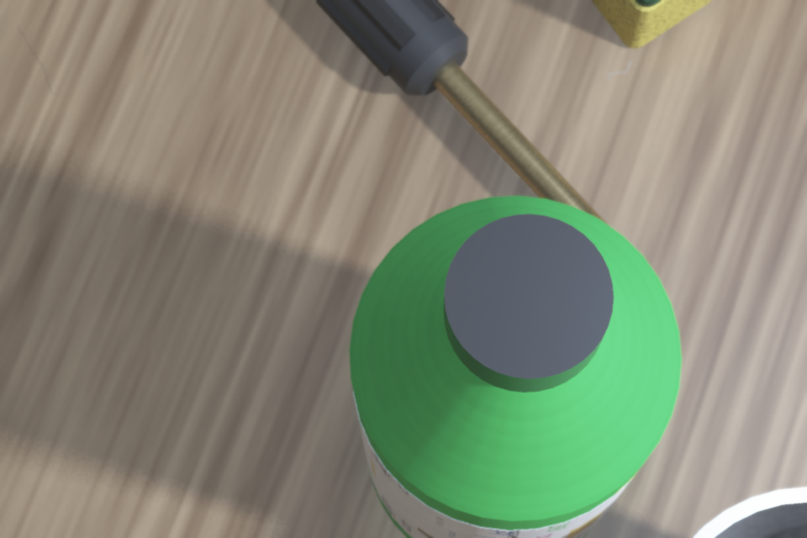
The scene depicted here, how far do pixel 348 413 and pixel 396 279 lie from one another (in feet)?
0.417

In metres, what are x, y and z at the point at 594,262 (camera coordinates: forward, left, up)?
(0.322, -0.034, 0.001)

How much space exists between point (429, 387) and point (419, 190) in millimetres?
160

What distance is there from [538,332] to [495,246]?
0.017 metres

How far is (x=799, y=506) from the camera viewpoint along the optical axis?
0.395 metres

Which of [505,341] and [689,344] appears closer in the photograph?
[505,341]

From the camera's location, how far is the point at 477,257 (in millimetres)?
322

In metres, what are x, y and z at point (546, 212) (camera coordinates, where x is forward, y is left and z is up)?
(0.368, -0.029, 0.012)

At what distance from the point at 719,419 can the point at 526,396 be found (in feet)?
0.525

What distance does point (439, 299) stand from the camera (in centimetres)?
34.4

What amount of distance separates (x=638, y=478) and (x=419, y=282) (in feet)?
0.485

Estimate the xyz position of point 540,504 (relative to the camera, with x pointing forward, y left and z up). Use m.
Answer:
(0.358, -0.027, -0.047)

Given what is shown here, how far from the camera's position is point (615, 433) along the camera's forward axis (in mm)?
353

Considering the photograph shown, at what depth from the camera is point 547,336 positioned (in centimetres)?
31.8

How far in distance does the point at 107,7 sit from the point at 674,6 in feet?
0.523

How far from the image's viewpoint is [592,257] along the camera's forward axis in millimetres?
322

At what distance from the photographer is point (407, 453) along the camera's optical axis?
0.359m

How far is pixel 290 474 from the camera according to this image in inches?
18.92

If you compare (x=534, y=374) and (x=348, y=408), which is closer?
(x=534, y=374)

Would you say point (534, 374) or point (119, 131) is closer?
point (534, 374)

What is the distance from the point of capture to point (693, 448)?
1.578 feet
